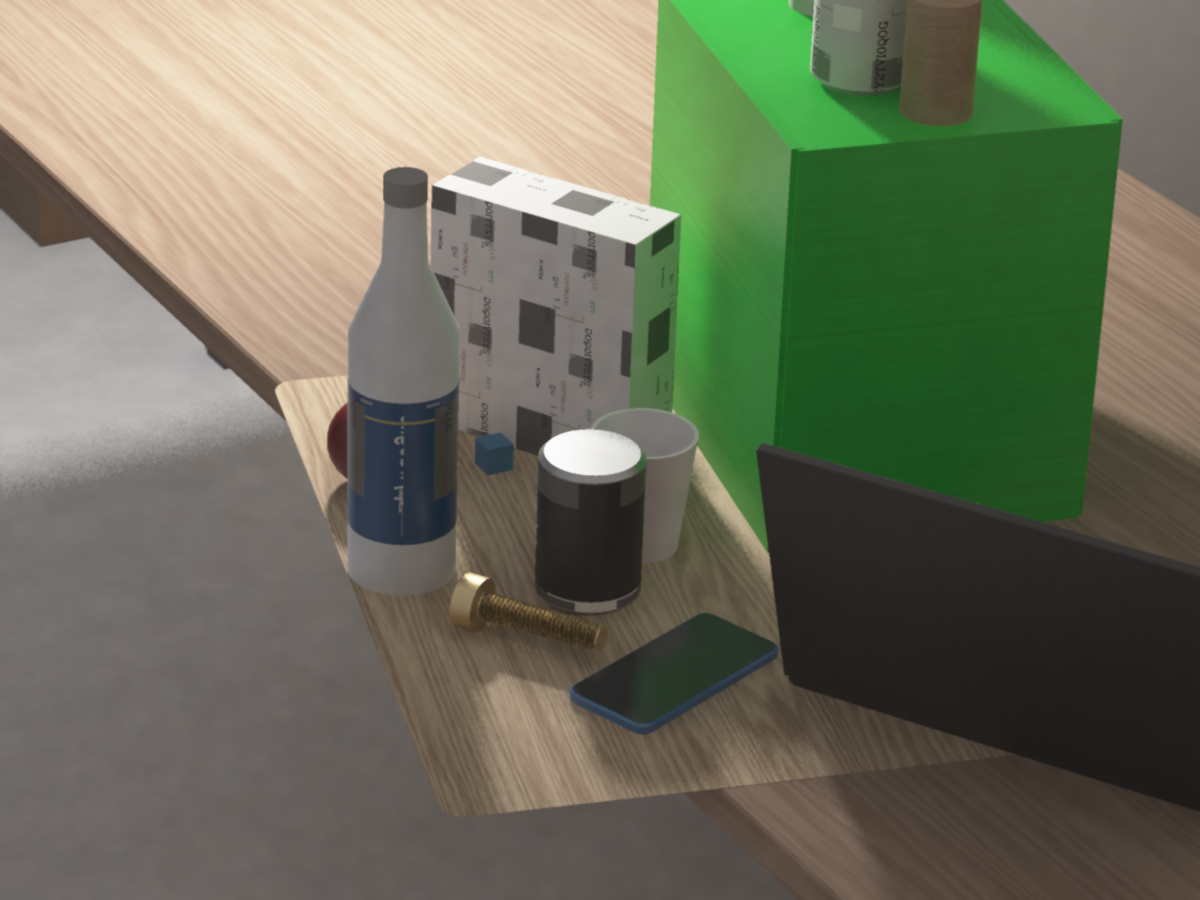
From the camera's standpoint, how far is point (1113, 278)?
3.250m

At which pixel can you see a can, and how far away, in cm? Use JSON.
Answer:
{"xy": [590, 522], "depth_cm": 270.6}

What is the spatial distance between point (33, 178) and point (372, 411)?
0.805m

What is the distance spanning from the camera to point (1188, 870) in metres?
2.493

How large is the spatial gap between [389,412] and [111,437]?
2018 mm

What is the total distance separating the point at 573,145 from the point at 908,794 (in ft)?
3.407

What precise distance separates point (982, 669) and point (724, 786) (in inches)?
7.17

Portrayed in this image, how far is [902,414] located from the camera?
2805 millimetres

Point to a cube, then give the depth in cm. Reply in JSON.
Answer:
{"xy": [494, 453], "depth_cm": 291.2}

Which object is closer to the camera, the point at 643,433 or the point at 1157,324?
the point at 643,433

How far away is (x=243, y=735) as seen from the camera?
410.3cm

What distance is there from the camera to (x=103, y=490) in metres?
4.552

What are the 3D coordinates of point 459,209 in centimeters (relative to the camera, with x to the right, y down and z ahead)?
(-10.2, -17.5, 289.4)

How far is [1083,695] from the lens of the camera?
99.61 inches

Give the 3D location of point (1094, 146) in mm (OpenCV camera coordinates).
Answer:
(341, -209, 2747)

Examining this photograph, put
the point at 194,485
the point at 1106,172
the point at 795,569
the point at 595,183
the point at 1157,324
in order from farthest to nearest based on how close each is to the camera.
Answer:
the point at 194,485 → the point at 595,183 → the point at 1157,324 → the point at 1106,172 → the point at 795,569

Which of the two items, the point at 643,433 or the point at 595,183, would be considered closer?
the point at 643,433

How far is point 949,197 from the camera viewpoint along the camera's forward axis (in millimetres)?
2733

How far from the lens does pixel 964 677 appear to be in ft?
8.454
